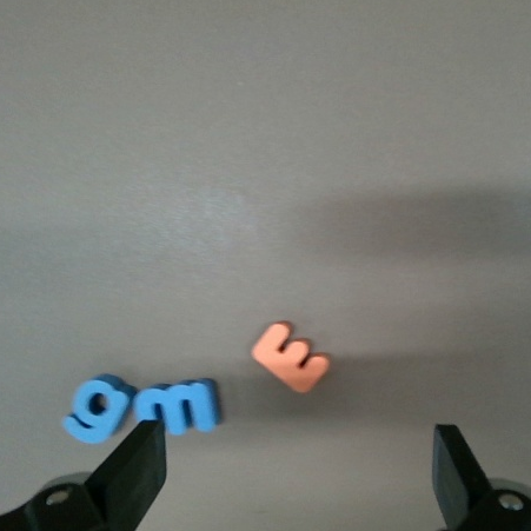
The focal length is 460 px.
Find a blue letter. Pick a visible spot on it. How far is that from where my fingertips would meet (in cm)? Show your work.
Where the fingertips would meet: at (299, 445), depth ≈ 16.4 cm
Blue letter: at (104, 397), depth ≈ 22.2 cm
Ahead = object depth − fingertip depth = 22.2 − 16.4 = 5.8 cm
Right of the fingertips ≈ -10.0 cm
Down from the fingertips ≈ -0.1 cm
Total distance = √(ahead² + right² + down²) = √(5.8² + (-10.0)² + (-0.1)²) = 11.6 cm
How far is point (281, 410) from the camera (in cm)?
21.9
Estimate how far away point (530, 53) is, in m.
0.197
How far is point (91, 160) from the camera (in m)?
0.211
